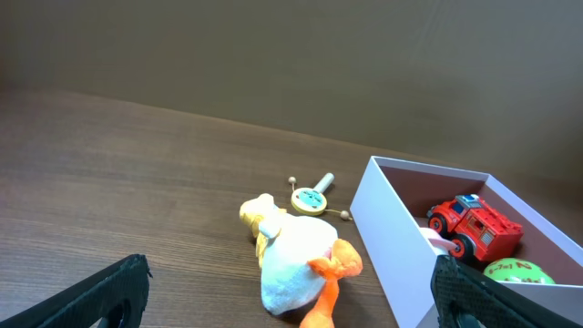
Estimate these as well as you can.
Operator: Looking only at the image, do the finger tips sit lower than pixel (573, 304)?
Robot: No.
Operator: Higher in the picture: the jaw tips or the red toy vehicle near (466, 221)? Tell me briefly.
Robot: The red toy vehicle near (466, 221) is higher in the picture.
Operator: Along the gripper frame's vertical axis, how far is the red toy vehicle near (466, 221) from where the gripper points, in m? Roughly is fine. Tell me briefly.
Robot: The gripper should go 0.16 m down.
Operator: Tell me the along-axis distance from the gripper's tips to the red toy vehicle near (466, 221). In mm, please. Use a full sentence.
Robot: Along the gripper's pointing direction, the red toy vehicle near (466, 221) lies ahead of the fingertips by 236 mm.
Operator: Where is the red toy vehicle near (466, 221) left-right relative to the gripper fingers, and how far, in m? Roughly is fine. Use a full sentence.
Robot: Centering the tool tip on the red toy vehicle near (466, 221) calls for a sideways translation of 0.22 m to the right.
